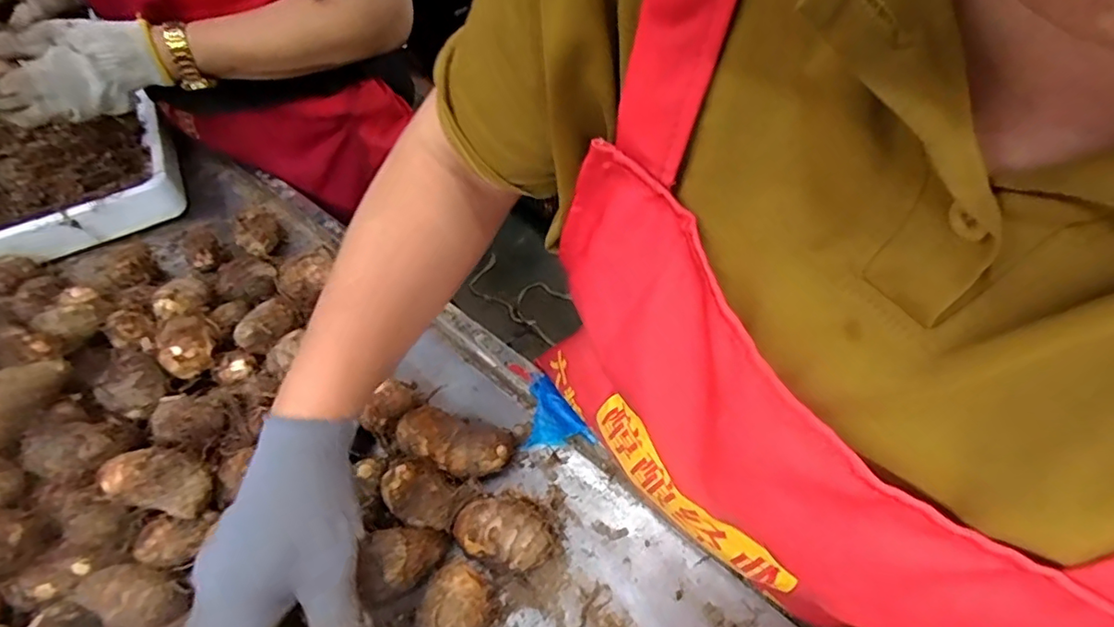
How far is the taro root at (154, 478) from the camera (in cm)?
39.4
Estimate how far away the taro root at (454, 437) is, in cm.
42.9
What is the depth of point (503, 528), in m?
0.369
